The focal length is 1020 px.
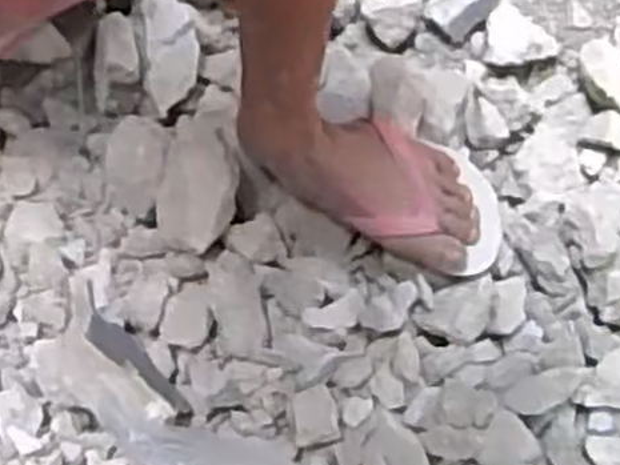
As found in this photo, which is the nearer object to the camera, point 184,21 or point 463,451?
point 463,451

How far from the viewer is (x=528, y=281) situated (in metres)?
0.912

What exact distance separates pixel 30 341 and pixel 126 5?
335 millimetres

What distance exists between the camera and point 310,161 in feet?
2.794

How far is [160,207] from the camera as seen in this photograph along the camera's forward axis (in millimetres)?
953

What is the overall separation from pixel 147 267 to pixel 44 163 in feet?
0.459

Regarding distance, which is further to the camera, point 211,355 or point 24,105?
point 24,105

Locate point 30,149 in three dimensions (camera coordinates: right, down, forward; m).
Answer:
(-0.269, -0.078, 1.016)

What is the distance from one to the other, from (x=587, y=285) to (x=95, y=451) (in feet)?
1.515

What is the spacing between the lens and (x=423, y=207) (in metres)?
0.874

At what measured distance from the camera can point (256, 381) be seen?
35.17 inches

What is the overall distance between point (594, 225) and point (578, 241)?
2.0 cm

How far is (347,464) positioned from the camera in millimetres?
855

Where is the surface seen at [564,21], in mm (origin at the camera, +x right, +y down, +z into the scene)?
(249, -205, 996)

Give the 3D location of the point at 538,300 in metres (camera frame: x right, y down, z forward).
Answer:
(0.206, 0.061, 0.905)

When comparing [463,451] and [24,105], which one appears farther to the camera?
[24,105]

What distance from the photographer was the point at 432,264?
870 millimetres

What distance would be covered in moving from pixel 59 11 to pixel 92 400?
1.187ft

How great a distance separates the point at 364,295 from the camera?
0.924m

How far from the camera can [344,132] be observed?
35.03 inches

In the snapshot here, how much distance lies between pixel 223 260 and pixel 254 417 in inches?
5.85
